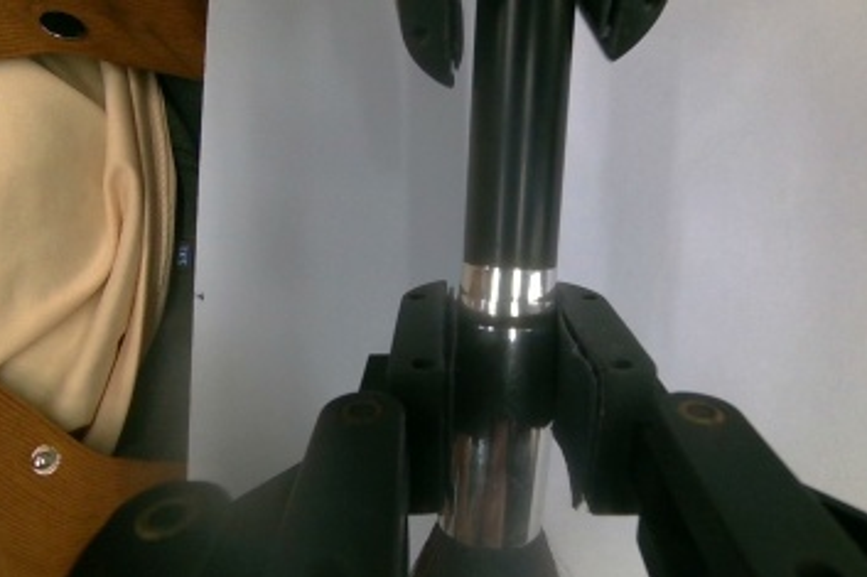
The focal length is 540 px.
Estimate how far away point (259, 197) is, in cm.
16.2
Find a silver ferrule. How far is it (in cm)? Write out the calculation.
Location: (499, 290)
Endpoints: (460, 288), (551, 293)
Span in the image = √((551 − 460)² + (293 − 288)²) = 91 px
Physical span ≈ 1.3 cm
Depth = focal length × physical span / span in the image = 540 × 1.3 / 91 = 7.7 cm
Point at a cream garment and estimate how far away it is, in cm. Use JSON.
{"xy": [52, 160], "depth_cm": 20.2}
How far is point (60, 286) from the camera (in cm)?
20.4
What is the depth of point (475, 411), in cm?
8.2
